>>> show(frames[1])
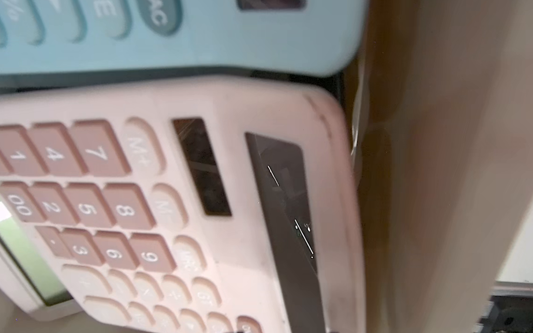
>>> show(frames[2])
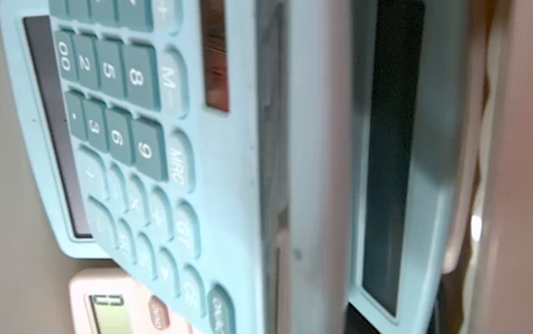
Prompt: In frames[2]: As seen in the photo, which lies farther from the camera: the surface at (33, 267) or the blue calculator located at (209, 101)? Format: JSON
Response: {"value": "surface at (33, 267)"}

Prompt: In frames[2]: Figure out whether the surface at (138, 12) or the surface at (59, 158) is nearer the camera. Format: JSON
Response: {"value": "surface at (138, 12)"}

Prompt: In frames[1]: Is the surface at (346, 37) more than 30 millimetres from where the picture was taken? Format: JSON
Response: {"value": true}

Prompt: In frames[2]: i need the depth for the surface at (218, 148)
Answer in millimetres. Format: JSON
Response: {"value_mm": 113}

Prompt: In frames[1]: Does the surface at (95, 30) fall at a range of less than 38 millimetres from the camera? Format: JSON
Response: {"value": false}

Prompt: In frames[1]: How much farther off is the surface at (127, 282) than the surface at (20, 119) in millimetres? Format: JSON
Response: {"value_mm": 32}

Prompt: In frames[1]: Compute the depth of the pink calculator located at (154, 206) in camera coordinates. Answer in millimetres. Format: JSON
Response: {"value_mm": 115}

